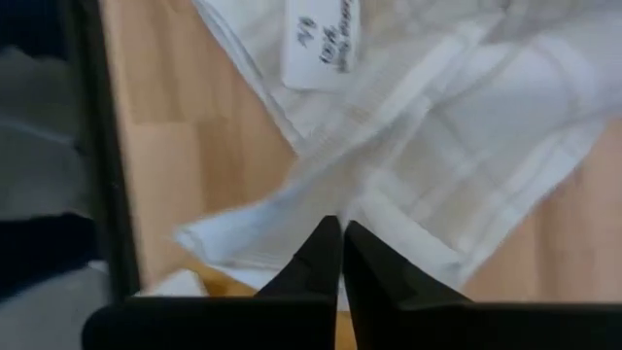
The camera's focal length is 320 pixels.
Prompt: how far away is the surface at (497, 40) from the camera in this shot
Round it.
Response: 17 cm

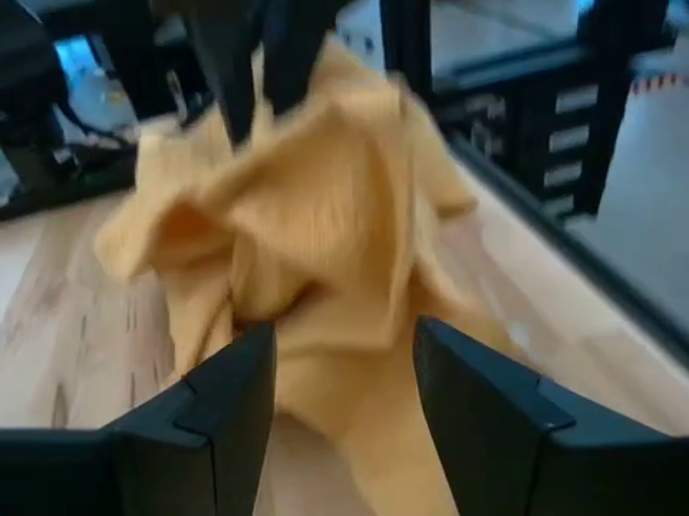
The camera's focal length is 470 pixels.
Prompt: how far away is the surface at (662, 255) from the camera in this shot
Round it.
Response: 143 cm

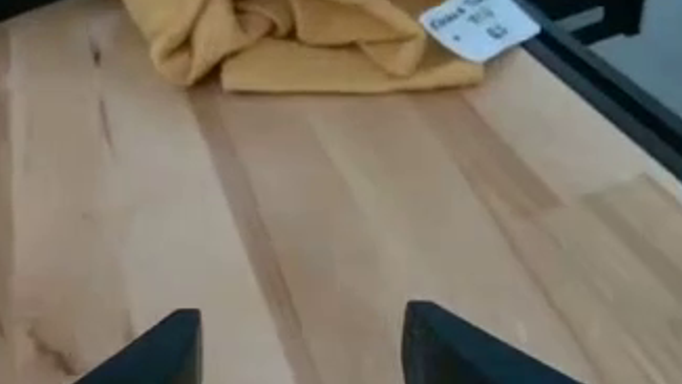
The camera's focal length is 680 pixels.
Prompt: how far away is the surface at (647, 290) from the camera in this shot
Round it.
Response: 21 cm

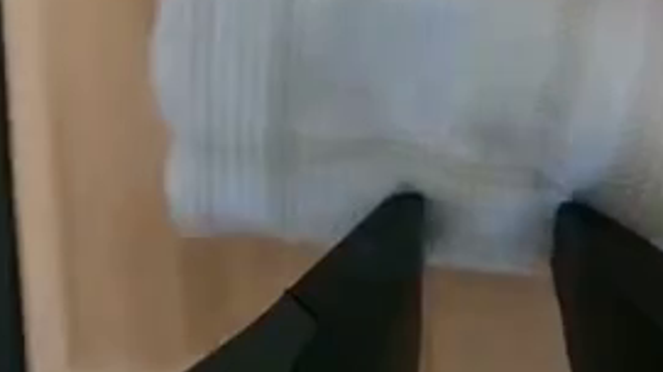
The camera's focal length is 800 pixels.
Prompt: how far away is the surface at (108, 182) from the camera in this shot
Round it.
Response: 12 cm

